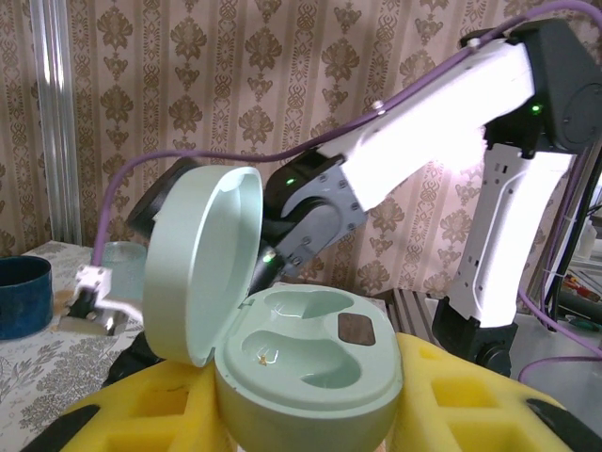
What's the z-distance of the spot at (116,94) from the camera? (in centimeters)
71.3 cm

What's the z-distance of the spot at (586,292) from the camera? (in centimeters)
86.4 cm

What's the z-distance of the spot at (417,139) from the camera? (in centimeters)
29.7 cm

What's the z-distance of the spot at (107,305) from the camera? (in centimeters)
27.5 cm

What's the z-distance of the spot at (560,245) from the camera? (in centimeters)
69.8 cm

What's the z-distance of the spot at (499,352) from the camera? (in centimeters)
40.0 cm

